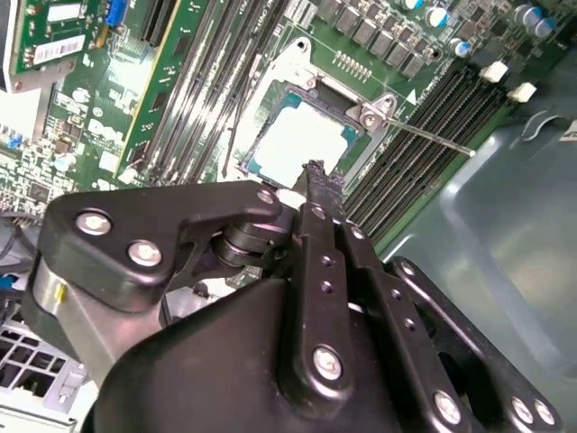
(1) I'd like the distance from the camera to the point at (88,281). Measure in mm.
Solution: 66 mm
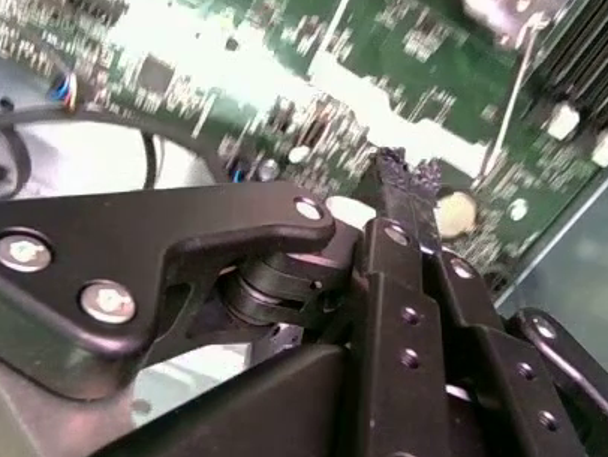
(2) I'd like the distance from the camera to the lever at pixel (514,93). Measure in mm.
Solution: 209 mm
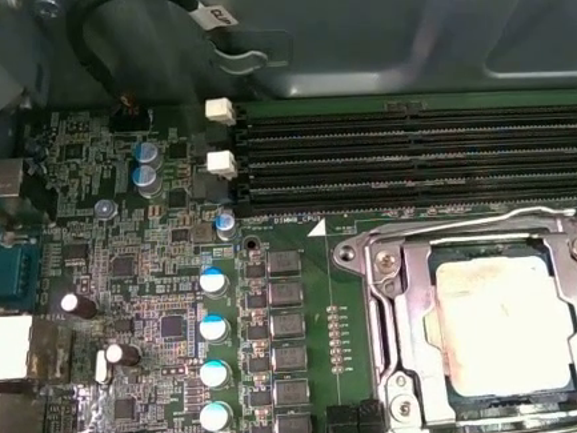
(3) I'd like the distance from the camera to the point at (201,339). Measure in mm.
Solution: 172 mm
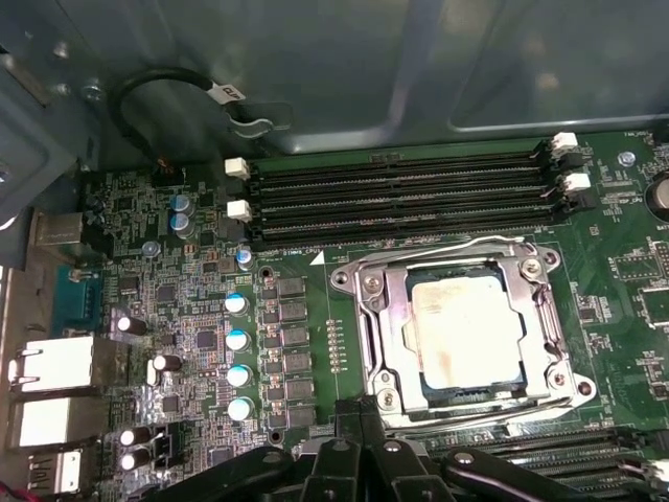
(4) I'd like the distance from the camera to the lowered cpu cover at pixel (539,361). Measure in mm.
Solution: 166 mm
